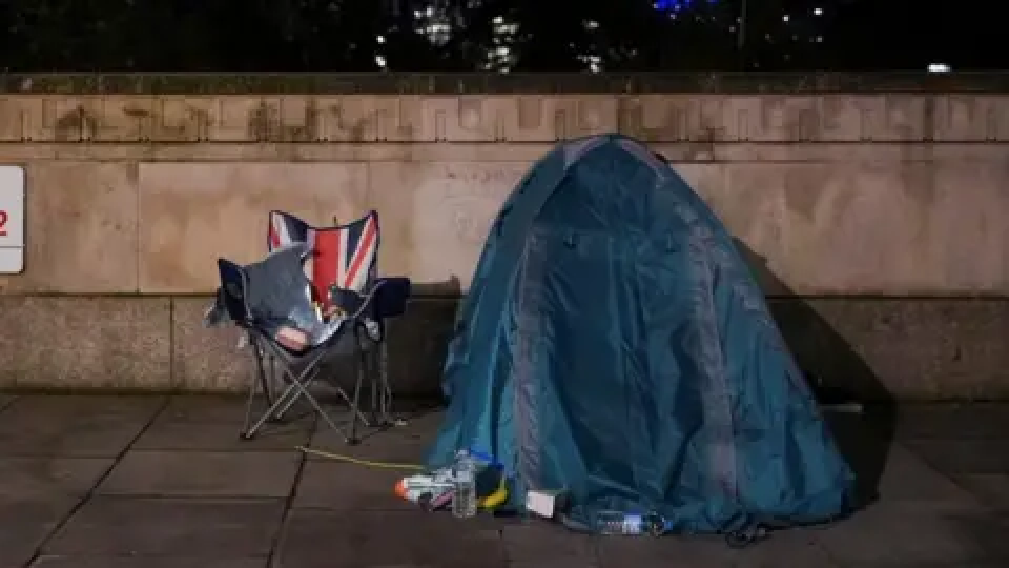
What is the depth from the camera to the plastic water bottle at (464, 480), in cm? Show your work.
Edges: (463, 450), (462, 518)
True size across the line of sight ≈ 29.5 cm
Apparent size = √((463 - 462)² + (518 - 450)²) = 68 px
Focal length ≈ 1460 px
Distance from the camera = focal length · true size / apparent size = 1460 · 29.5 / 68 = 633.4 cm
